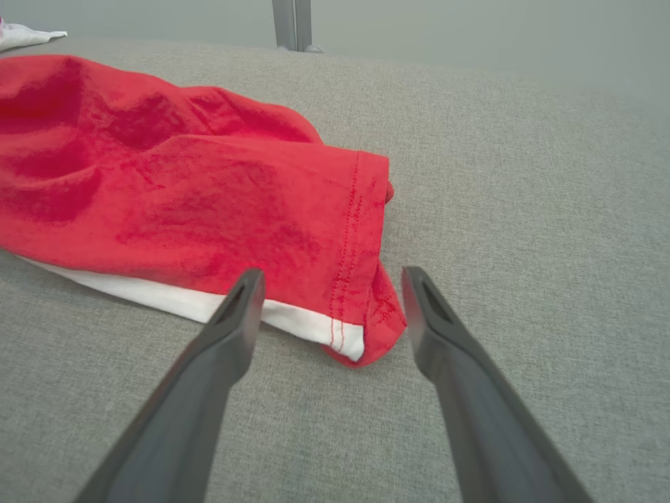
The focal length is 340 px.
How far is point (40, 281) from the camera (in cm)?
20.6
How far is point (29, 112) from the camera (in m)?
0.19
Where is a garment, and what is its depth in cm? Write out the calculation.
Position in the image: (117, 181)
Edges: (100, 290), (172, 84)
Apparent size = sqrt((172 - 100)^2 + (290 - 84)^2) = 218 px
Actual size ≈ 12.6 cm
Depth = focal length * actual size / apparent size = 340 * 12.6 / 218 = 19.7 cm
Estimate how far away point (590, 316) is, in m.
0.19
